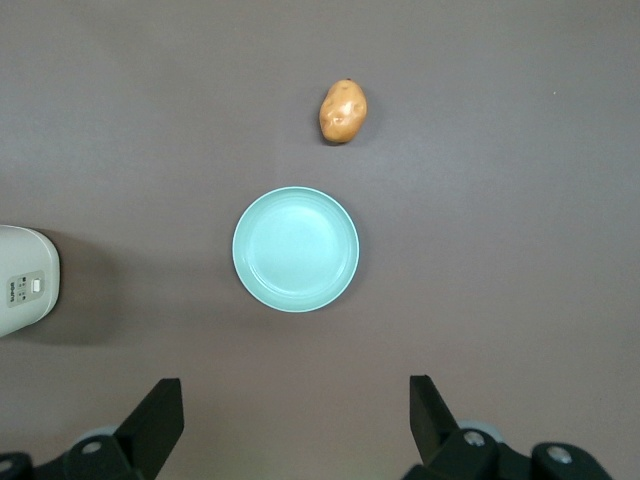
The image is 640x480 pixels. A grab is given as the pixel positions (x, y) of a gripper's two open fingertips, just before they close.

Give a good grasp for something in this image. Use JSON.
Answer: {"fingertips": [[317, 102], [369, 125]]}

